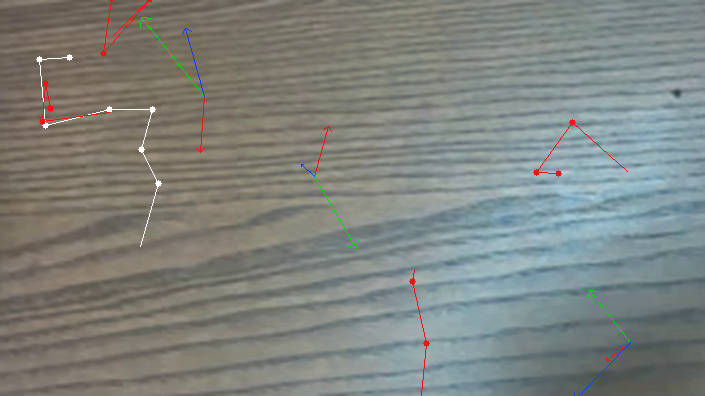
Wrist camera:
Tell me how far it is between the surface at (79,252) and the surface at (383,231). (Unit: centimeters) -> 13.1 centimeters
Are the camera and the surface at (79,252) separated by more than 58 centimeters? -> no
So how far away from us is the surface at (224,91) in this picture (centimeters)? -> 32.3 centimeters
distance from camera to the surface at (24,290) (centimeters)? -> 34.3 centimeters
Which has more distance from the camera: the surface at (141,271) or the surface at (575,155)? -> the surface at (141,271)
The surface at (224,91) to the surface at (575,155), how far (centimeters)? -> 14.3 centimeters
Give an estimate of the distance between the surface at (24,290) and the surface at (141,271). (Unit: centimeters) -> 5.5 centimeters
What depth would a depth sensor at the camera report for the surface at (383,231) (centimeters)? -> 29.4 centimeters
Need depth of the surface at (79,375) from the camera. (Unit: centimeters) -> 33.0 centimeters
